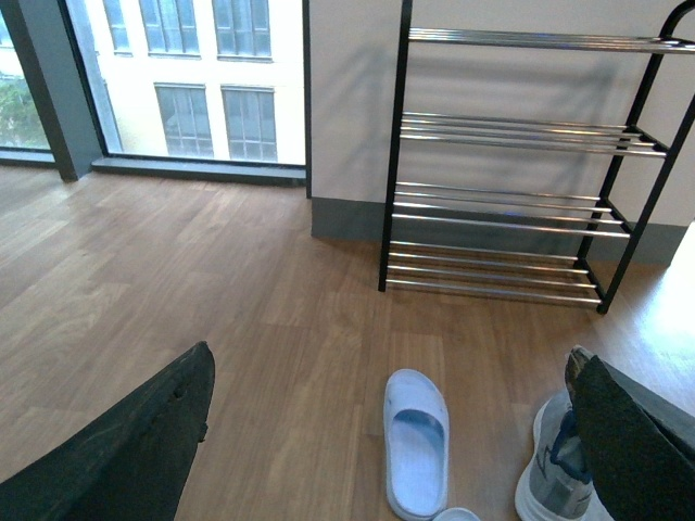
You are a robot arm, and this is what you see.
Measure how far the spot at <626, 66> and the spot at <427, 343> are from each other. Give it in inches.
25.2 inches
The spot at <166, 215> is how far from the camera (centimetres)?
129.1 centimetres
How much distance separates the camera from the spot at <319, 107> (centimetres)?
95.3 centimetres
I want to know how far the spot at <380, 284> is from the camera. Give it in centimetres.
94.9 centimetres
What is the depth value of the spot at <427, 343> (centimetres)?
81.5 centimetres
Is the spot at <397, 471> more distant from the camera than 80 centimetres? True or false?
false
